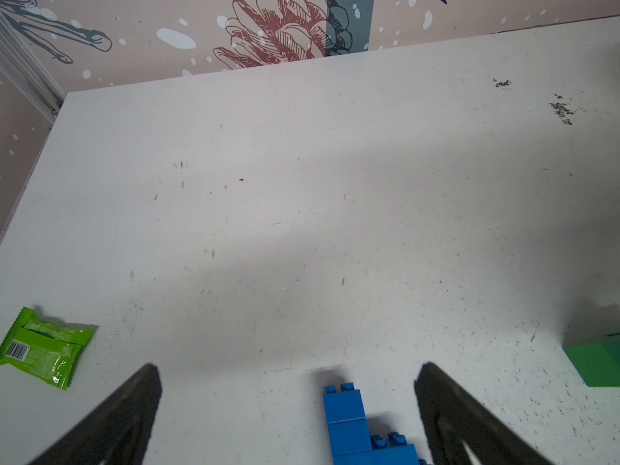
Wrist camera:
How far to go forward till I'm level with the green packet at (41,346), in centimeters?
~12.3cm
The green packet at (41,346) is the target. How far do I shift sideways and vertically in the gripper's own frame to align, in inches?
Left by 9.8in, then down by 5.2in
